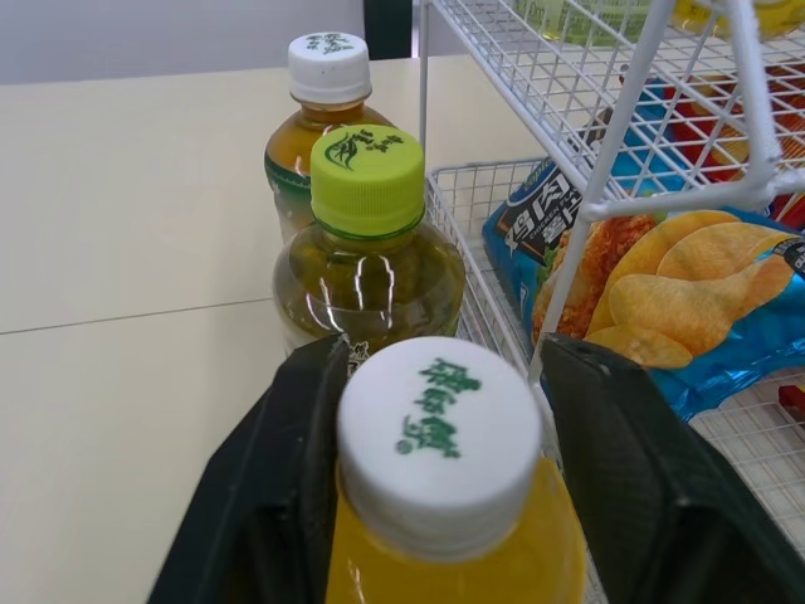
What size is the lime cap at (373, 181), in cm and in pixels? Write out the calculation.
Real span ≈ 2.9 cm
Edge pixels: (311, 181), (423, 181)
Span in pixels = 423 - 311 = 112 px
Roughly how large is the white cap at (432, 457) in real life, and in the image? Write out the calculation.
Real span ≈ 3.5 cm
Edge pixels: (409, 554), (461, 340)
Span in pixels = √((461 - 409)² + (554 - 340)²) = 220 px
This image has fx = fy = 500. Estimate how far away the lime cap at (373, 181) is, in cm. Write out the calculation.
Distance = focal length × real span / span in pixels = 500 × 2.9 / 112 = 12.9 cm
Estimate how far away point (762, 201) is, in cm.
7.7
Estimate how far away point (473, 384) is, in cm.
7.6
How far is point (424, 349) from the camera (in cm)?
8.3
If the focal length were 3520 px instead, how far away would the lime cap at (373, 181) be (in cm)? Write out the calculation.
Distance = focal length × real span / span in pixels = 3520 × 2.9 / 112 = 91.1 cm
